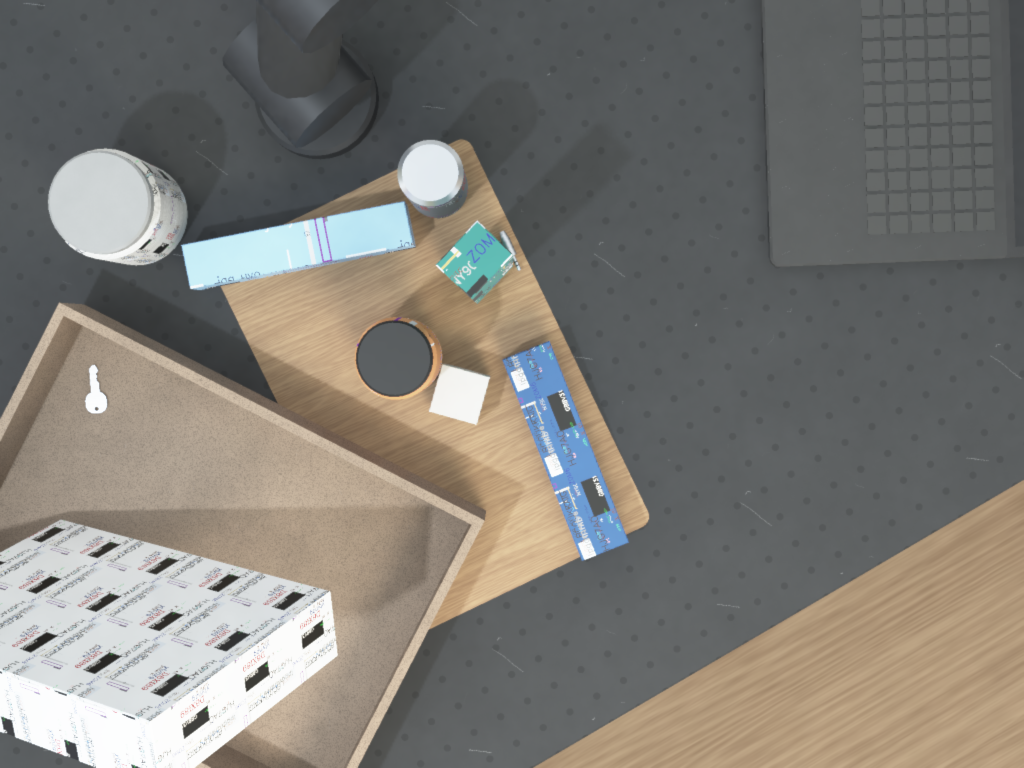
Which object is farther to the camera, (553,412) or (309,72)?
(553,412)

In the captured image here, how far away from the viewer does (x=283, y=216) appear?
1.376 meters

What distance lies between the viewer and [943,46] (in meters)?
1.358

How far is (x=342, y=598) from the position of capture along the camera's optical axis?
138.3 cm

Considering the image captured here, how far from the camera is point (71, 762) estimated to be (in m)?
1.391

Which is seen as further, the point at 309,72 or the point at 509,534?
the point at 509,534

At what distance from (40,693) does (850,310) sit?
0.746 meters

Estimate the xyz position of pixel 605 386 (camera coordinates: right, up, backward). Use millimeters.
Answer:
(83, -2, -1380)

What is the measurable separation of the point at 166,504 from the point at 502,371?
0.320 meters

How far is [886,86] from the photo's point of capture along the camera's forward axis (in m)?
1.359

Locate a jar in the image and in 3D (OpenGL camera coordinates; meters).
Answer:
[117, 207], at (-0.315, 0.141, -1.245)

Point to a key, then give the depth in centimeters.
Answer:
[95, 394], 137.4 centimeters

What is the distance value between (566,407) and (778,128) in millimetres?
307

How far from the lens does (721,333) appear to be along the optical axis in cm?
137.9

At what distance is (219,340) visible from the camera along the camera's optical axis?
54.29 inches

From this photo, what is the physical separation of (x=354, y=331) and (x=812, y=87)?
0.455 m

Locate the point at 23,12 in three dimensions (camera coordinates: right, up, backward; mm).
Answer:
(-430, 327, -1370)

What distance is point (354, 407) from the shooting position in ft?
4.529
